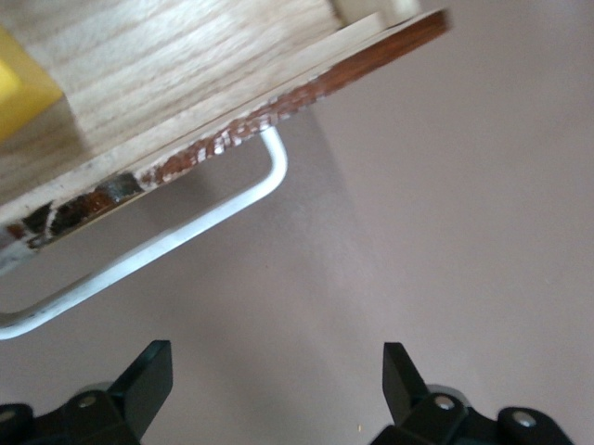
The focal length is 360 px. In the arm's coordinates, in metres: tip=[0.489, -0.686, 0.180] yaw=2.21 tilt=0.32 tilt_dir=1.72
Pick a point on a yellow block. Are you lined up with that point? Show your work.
Yellow block: at (28, 90)
Going straight down, the gripper lands at: (232, 250)
Offset right in the picture ≈ -0.095 m
Offset up in the picture ≈ 0.122 m
Picture right, in the arm's axes = (cos(yaw), sin(yaw)) = (cos(2.21), sin(2.21)) = (-0.597, 0.803)
Picture up, in the arm's axes = (-sin(yaw), cos(yaw)) = (-0.803, -0.597)
Move = offset right * picture right + offset up * picture up = -0.095 * (-0.597, 0.803) + 0.122 * (-0.803, -0.597) = (-0.041, -0.149) m
Goal = tip + move = (0.489, -0.686) + (-0.041, -0.149) = (0.448, -0.835) m
Distance to move = sqrt((-0.041)^2 + (-0.149)^2) = 0.155 m
Lined up (within 0.02 m)? 0.155 >= 0.02, so no
